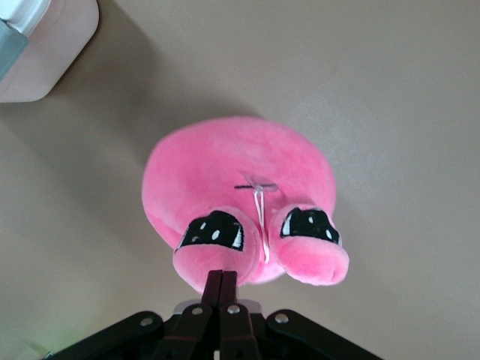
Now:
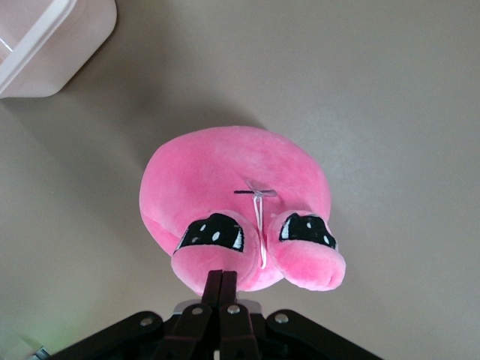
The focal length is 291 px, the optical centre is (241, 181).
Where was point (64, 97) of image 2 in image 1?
[52, 100]
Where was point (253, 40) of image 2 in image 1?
[238, 29]
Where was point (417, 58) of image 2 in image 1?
[407, 37]
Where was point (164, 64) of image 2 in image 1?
[151, 60]
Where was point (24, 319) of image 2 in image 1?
[29, 326]
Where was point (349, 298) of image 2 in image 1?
[352, 287]
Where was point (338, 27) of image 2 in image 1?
[324, 10]
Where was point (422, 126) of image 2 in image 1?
[416, 106]
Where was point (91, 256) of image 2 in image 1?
[91, 259]
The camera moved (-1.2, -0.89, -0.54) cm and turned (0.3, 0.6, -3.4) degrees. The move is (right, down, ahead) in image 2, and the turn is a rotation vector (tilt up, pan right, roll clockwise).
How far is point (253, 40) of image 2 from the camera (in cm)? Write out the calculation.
In image 1: (238, 29)
Lens distortion: small
Corrected for the turn = (238, 29) rotated by (-0.3, -0.6, 3.4) degrees = (244, 31)
Parallax in x = 244 - 253 = -9 px, too small to triangulate
Depth by eye ≈ 40.4 cm
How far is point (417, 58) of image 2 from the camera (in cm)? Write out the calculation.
In image 1: (407, 37)
Lens distortion: small
Corrected for the turn = (407, 37) rotated by (-0.3, -0.6, 3.4) degrees = (411, 50)
Parallax in y = 50 - 58 = -8 px, too small to triangulate
Depth by eye ≈ 39.2 cm
